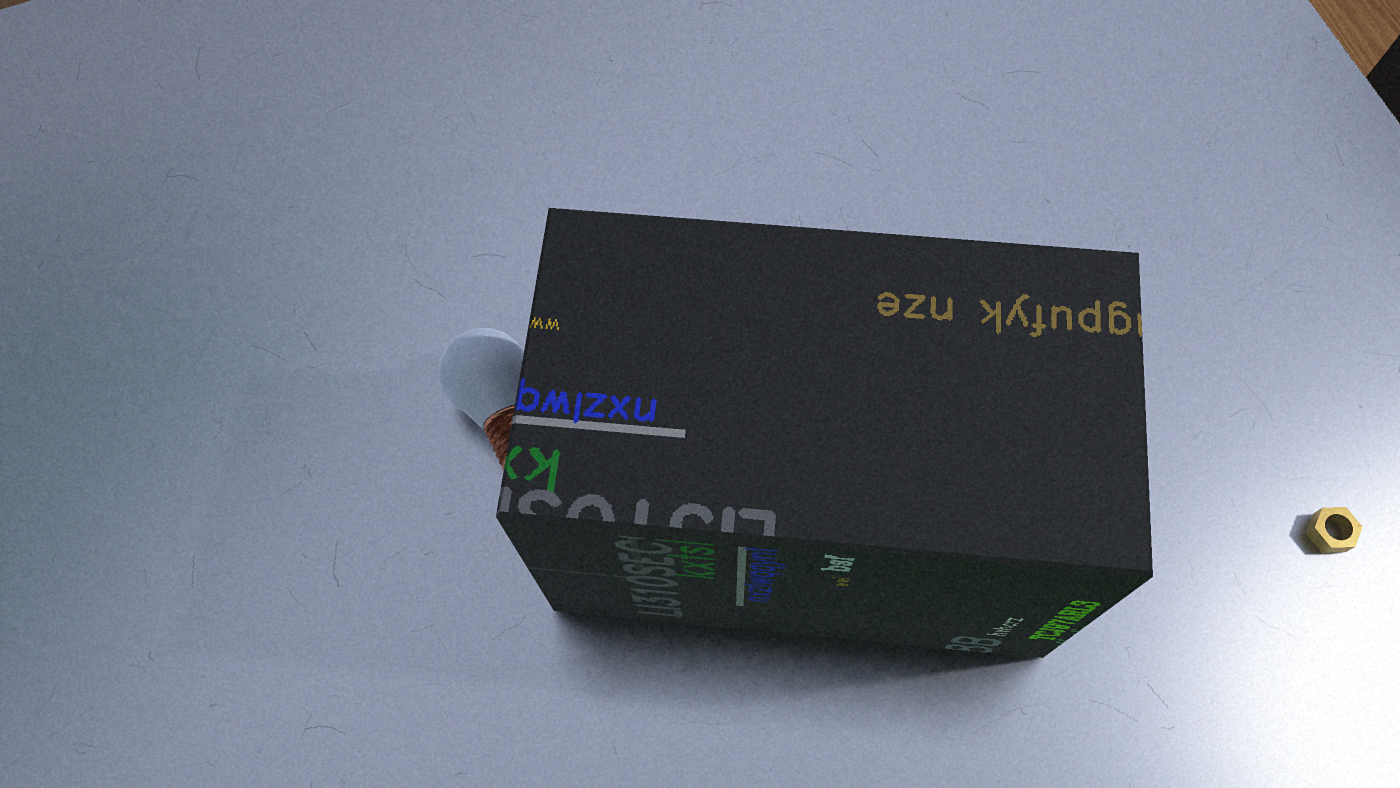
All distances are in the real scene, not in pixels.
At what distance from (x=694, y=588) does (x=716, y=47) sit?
16.9 cm

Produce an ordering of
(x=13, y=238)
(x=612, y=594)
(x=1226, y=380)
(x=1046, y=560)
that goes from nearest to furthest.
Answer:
(x=1046, y=560) → (x=612, y=594) → (x=1226, y=380) → (x=13, y=238)

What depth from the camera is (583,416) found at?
0.215 m

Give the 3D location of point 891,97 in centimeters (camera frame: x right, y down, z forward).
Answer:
(5.3, -8.2, 33.3)

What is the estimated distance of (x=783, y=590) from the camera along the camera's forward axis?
0.238 m

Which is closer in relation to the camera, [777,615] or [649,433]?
[649,433]

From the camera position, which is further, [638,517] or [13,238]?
[13,238]

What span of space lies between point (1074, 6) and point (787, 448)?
201 millimetres

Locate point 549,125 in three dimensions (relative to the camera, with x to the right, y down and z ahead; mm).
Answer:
(-42, -74, 332)

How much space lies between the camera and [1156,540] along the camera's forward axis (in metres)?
0.284

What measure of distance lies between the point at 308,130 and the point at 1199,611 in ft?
0.858

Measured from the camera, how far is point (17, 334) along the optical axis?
31.1 centimetres

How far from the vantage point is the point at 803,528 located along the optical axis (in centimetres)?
20.6

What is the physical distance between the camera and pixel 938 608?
9.40 inches

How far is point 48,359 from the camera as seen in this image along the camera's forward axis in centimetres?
30.8

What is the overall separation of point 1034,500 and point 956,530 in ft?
0.049

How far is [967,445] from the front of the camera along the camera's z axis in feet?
0.693
